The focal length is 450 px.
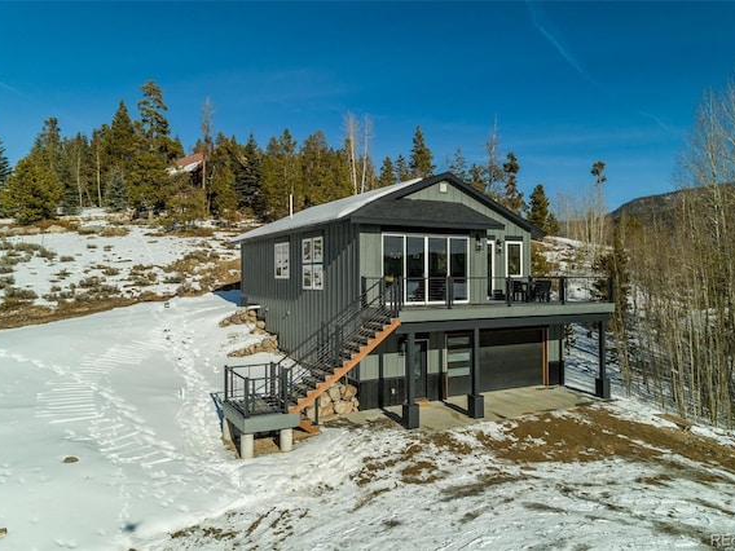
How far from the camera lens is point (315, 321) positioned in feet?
44.6

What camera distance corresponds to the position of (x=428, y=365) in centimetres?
1259

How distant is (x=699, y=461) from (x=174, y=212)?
134ft

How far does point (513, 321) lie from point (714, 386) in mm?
9094

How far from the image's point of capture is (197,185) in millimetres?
56705

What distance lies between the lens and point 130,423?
10.3 meters

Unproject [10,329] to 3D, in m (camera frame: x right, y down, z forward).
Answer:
(-13.85, 2.09, 18.09)

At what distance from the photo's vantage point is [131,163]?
159 ft

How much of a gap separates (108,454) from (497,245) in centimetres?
1179

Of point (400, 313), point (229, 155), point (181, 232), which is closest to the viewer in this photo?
point (400, 313)

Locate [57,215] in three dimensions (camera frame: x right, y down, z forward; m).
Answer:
(-30.33, -5.90, 45.44)

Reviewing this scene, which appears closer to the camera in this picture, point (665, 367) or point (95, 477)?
point (95, 477)

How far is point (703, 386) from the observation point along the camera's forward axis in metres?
15.7

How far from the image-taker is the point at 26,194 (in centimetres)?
3895

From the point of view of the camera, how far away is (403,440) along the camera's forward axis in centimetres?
939

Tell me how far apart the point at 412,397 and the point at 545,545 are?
203 inches

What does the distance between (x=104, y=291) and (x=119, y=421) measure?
1824cm

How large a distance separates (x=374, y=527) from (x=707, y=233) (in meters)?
15.2

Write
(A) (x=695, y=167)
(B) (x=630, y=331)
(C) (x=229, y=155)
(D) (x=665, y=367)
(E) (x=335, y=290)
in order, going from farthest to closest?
(C) (x=229, y=155), (B) (x=630, y=331), (D) (x=665, y=367), (A) (x=695, y=167), (E) (x=335, y=290)

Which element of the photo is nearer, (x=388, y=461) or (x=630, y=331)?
(x=388, y=461)

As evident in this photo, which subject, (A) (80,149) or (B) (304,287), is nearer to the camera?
(B) (304,287)

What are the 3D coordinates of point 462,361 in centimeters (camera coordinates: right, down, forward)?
(277, 250, 1310)

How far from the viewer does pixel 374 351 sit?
11749 mm
